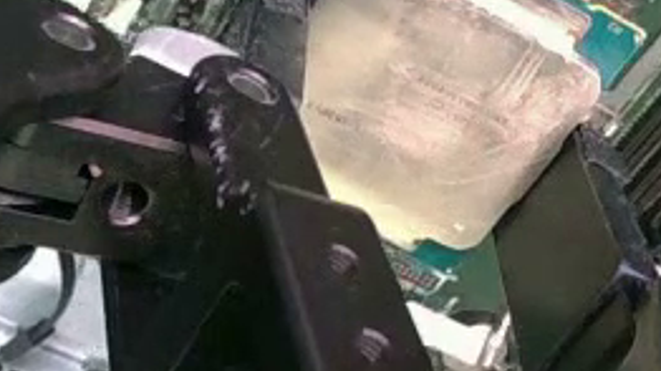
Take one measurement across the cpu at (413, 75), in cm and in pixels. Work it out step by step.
Physical span: about 4.2 cm
Opposite edges: (308, 15), (553, 155)
Span in the image = sqrt((553 - 308)^2 + (155 - 15)^2) = 282 px
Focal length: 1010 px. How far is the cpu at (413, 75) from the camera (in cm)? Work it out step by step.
Distance from the camera = focal length * physical span / span in the image = 1010 * 4.2 / 282 = 15.0 cm
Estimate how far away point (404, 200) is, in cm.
15.4
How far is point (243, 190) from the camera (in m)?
0.094
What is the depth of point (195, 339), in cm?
9.2
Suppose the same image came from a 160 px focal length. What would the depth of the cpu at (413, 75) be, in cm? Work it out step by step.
Distance from the camera = focal length * physical span / span in the image = 160 * 4.2 / 282 = 2.4 cm
